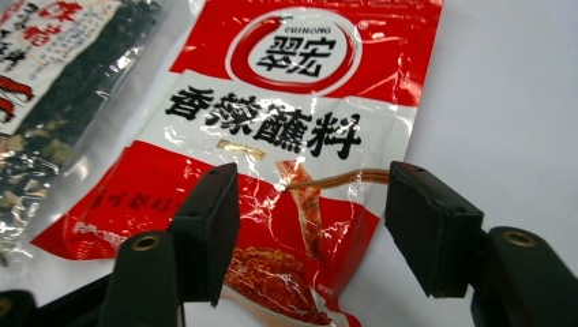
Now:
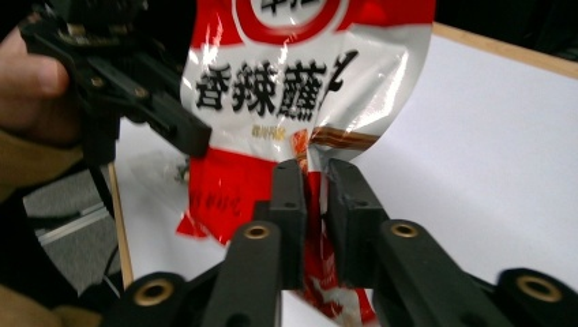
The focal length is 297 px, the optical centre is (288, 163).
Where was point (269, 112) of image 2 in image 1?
moved
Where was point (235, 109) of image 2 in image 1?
moved
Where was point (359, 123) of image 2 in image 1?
moved
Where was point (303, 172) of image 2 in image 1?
moved
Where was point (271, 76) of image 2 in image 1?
moved
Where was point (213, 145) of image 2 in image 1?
moved
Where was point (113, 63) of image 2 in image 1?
out of view
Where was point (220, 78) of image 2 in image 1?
moved
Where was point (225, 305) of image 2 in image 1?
on the gripper
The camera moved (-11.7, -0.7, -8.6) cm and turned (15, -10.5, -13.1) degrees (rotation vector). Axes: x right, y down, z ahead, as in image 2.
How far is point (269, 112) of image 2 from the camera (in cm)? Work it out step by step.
In image 1: it moved, so can't triangulate
Depth ≈ 13.6 cm
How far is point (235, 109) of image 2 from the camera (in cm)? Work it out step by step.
In image 1: it moved, so can't triangulate
Depth ≈ 15.4 cm
